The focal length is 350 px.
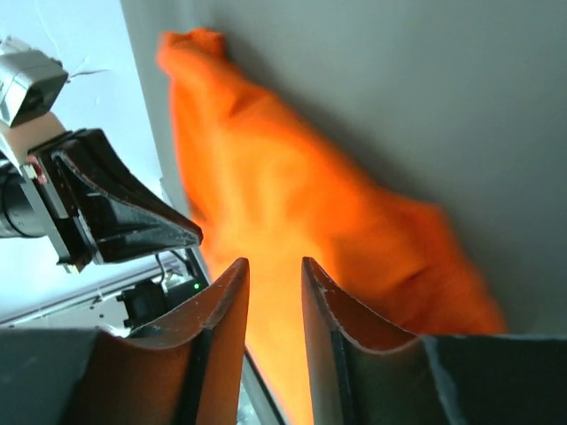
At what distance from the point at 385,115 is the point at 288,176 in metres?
0.05

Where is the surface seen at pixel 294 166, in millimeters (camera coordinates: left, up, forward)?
(-5, 21, 148)

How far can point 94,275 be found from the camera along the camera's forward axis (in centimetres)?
88.0

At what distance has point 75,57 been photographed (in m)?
0.57

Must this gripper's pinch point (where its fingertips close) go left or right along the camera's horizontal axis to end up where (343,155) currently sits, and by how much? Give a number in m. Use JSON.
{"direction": "right", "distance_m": 0.028}

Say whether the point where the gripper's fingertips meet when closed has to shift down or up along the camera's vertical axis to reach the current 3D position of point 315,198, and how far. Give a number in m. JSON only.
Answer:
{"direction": "up", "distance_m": 0.027}

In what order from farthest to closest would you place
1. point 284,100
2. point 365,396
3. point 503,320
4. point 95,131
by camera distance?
point 95,131 > point 284,100 > point 503,320 > point 365,396

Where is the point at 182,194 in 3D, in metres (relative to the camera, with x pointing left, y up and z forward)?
(0.169, 0.035, 0.579)

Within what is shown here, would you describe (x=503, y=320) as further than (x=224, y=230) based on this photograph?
No

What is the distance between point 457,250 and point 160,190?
81.3 centimetres

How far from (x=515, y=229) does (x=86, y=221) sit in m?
0.27

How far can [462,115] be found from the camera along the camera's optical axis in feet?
0.30

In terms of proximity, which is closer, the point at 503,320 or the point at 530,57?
the point at 530,57

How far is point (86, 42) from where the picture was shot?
0.57 m

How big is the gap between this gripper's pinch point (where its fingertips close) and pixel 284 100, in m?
0.08

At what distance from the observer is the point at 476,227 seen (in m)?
0.10

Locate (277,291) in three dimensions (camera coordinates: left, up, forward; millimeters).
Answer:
(3, -43, 197)

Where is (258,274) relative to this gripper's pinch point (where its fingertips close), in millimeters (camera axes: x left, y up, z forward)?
(11, -16, 61)

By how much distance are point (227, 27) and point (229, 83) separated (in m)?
0.05

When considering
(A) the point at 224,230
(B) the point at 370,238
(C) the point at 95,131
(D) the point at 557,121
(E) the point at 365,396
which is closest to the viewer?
(E) the point at 365,396

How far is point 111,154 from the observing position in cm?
28.0

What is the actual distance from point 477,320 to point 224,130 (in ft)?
0.46

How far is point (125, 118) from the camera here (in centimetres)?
68.1

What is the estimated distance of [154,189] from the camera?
827 mm

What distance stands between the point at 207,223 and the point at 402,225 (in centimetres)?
18.1

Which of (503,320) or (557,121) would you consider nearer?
(557,121)

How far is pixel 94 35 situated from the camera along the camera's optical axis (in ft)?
1.86
